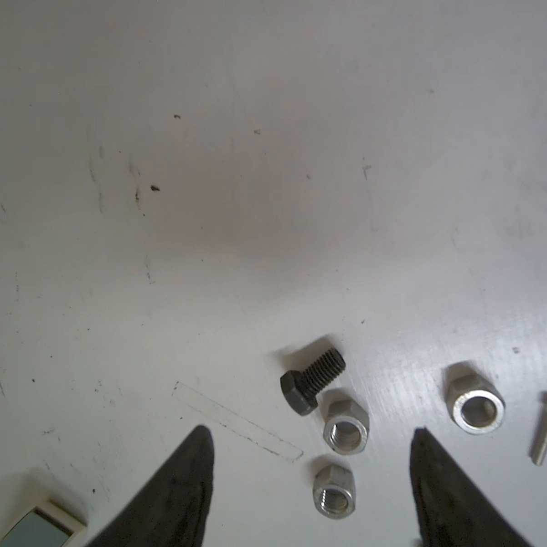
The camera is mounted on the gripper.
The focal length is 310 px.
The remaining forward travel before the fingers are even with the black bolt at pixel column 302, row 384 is 0.059m.
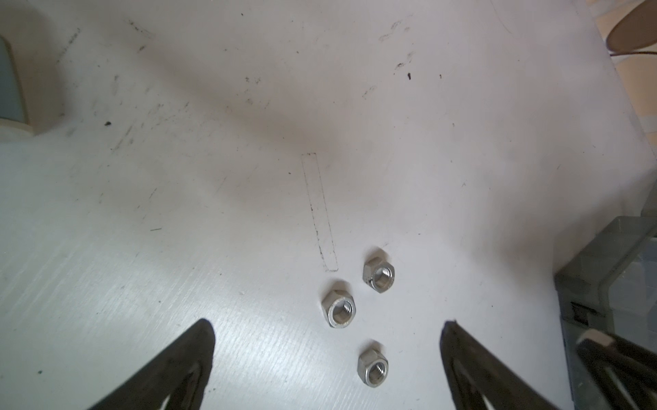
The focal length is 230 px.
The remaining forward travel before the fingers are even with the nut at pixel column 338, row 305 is 0.068m.
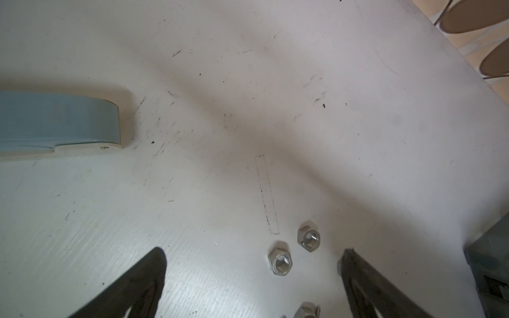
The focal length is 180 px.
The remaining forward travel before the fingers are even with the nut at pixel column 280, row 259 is 0.073m.
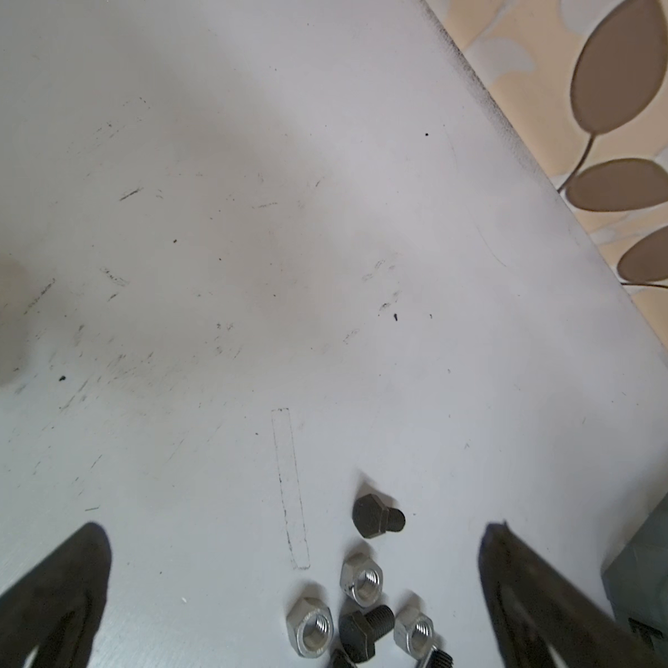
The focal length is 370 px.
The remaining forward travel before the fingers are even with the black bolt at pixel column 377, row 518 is 0.096m.
